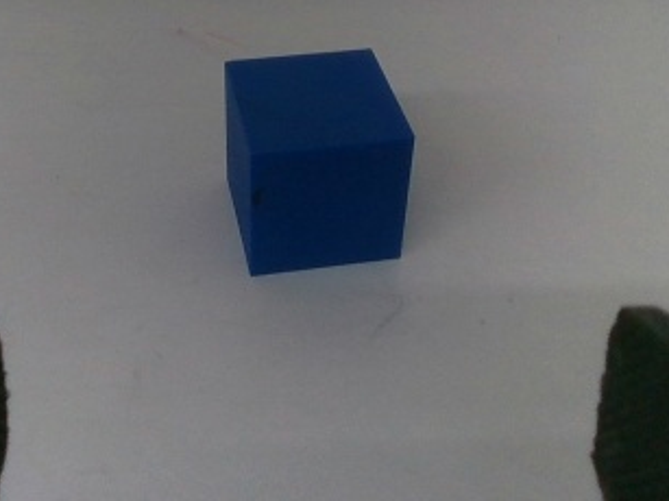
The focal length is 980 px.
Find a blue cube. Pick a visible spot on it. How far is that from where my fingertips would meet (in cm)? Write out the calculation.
Where the fingertips would meet: pixel (301, 379), depth ≈ 11.9 cm
Blue cube: pixel (321, 138), depth ≈ 28.8 cm
Ahead = object depth − fingertip depth = 28.8 − 11.9 = 16.9 cm
Right of the fingertips ≈ 1.6 cm
Down from the fingertips ≈ -2.5 cm
Total distance = √(ahead² + right² + down²) = √(16.9² + 1.6² + (-2.5)²) = 17.2 cm
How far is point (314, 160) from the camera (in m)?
0.287
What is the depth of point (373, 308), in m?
0.301
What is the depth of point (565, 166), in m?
0.357
